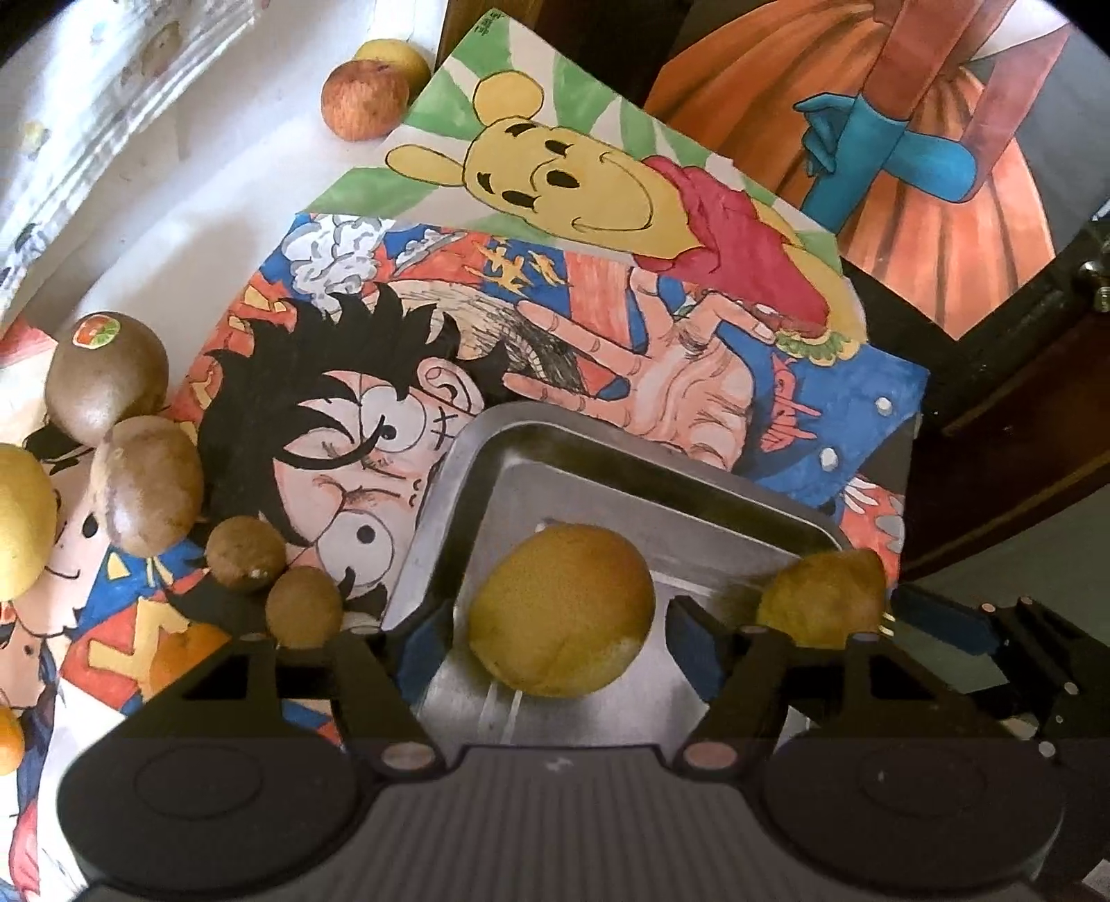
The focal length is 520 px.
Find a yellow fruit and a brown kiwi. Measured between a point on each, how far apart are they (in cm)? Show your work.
Yellow fruit: pixel (560, 618), depth ~ 14.0 cm
Brown kiwi: pixel (148, 480), depth ~ 12.9 cm
Gap in the image plane ~ 14.0 cm
Depth gap = 14.0 - 12.9 = 1.1 cm
Straight-line distance = sqrt(gap in the image plane**2 + depth gap**2) = sqrt(14.0**2 + 1.1**2) = 14.0 cm
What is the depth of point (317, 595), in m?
0.149
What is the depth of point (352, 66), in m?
0.239
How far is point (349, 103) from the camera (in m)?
0.243
